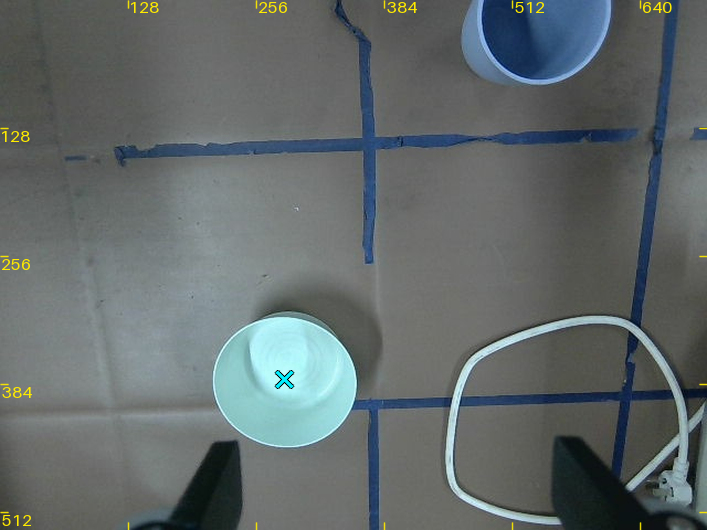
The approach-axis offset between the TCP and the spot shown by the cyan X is 30.5 centimetres.
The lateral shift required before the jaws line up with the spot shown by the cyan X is 7.9 centimetres to the left.
